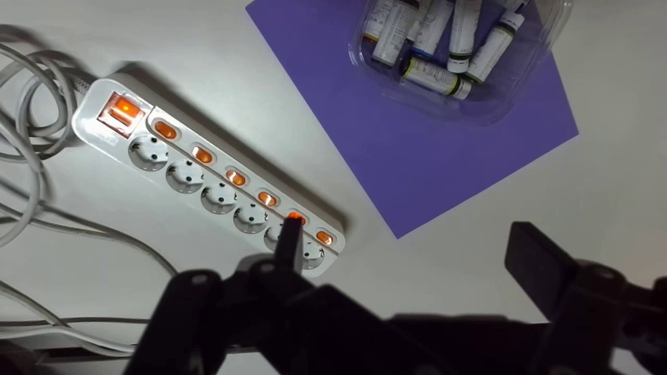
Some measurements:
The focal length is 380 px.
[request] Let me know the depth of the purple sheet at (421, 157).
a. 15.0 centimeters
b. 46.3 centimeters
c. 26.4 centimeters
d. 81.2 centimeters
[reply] b.
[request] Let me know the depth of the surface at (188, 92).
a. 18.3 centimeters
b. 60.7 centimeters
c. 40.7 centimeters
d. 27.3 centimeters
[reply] c.
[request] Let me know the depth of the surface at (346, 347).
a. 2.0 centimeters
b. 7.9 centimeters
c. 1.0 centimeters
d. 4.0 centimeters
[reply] b.
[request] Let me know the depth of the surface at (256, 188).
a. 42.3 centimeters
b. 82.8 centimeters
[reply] a.
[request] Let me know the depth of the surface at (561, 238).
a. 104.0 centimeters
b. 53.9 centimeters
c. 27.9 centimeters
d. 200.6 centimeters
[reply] b.
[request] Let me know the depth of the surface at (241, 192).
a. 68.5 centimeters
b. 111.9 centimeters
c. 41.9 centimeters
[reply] c.
